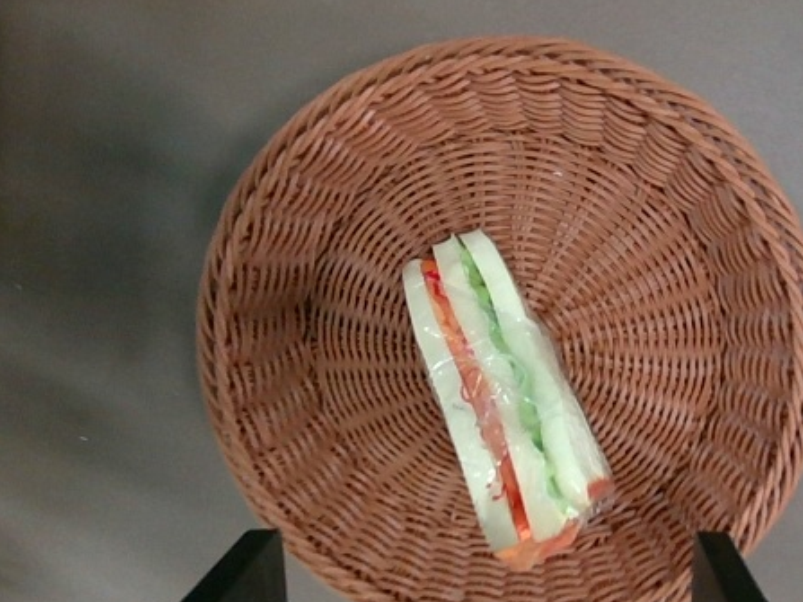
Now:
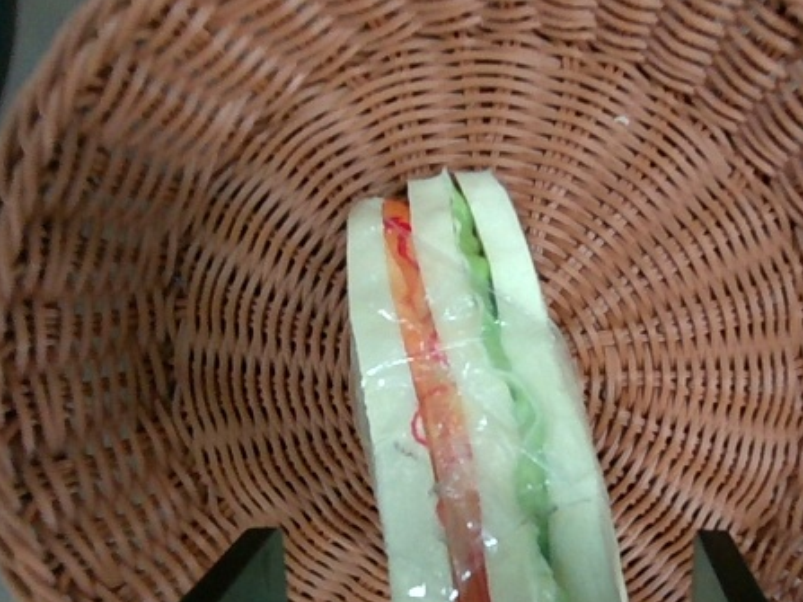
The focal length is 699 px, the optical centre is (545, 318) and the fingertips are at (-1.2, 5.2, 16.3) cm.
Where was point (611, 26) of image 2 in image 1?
[536, 119]
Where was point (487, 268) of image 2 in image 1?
[488, 293]
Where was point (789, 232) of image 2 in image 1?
[684, 220]
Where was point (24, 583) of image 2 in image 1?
[245, 481]
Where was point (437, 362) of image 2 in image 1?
[468, 355]
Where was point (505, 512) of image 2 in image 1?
[514, 428]
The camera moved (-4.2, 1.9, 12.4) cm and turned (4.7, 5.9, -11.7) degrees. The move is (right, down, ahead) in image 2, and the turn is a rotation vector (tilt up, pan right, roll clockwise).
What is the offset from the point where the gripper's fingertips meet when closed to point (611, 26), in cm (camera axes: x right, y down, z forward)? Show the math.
In image 1: (536, 119)
Lens distortion: small
With the camera's turn undone = (536, 119) rotated by (-4.7, -5.9, 11.7) degrees = (499, 174)
Parallax in y = 174 - 26 = 148 px
Pixels from centre = 174 - 318 = -144 px
Depth = (focal length * move down - pixels from centre * move ahead) / parallax = (699 * 1.9 - (-144) * 12.4) / 148 = (1328.1 - (-1785.6)) / 148 = 3113.7 / 148 = 21.0 cm
Right of the camera = (x - centre x) * depth / focal length = (611 - 545) * 21.0 / 699 = 2.0 cm
Down from the camera = (y - centre y) * depth / focal length = (26 - 318) * 21.0 / 699 = -8.8 cm
Offset = (right, down, depth) - fingertips = (2.0, -8.8, 21.0) - (-1.2, 5.2, 16.3) = (3.2, -14.0, 4.7) cm
Is that point where the fingertips would close? no
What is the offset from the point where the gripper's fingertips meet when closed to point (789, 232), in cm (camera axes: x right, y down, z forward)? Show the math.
In image 1: (684, 220)
Lens distortion: small
With the camera's turn undone = (684, 220) rotated by (-4.7, -5.9, 11.7) degrees = (621, 301)
Parallax in x = 621 - 789 = -168 px
Pixels from centre = 621 - 545 = 76 px
Depth = (focal length * move right - pixels from centre * move ahead) / parallax = (699 * (-4.2) - 76 * 12.4) / (-168) = (-2935.8 - 942.4) / (-168) = -3878.2 / (-168) = 23.1 cm
Right of the camera = (x - centre x) * depth / focal length = (789 - 545) * 23.1 / 699 = 8.1 cm
Down from the camera = (y - centre y) * depth / focal length = (232 - 318) * 23.1 / 699 = -2.8 cm
Offset = (right, down, depth) - fingertips = (8.1, -2.8, 23.1) - (-1.2, 5.2, 16.3) = (9.3, -8.0, 6.8) cm
Is that point where the fingertips would close? no
